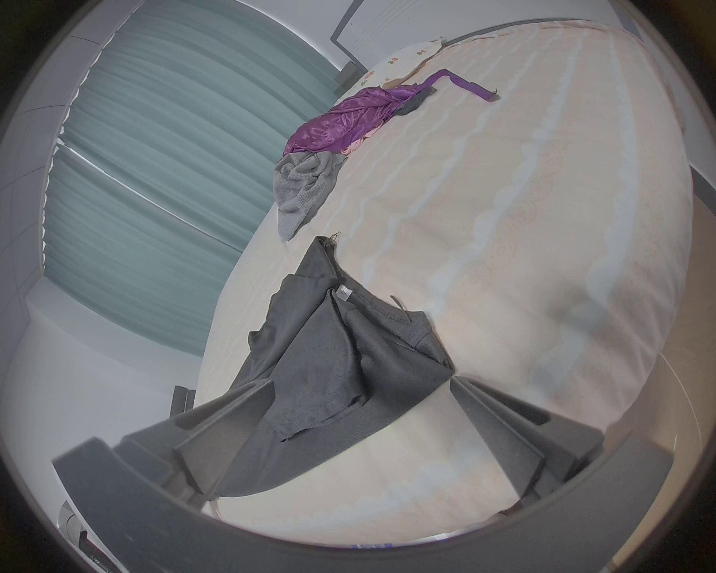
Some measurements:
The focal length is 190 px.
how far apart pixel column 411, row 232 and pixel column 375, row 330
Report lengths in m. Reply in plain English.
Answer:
~0.089 m
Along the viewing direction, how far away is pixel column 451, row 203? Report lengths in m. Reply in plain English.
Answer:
Pixel column 451, row 203 sits about 0.143 m away.
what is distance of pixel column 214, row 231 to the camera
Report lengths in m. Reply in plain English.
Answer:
Pixel column 214, row 231 sits about 1.374 m away.
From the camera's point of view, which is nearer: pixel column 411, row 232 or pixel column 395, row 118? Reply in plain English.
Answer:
I'd say pixel column 411, row 232.
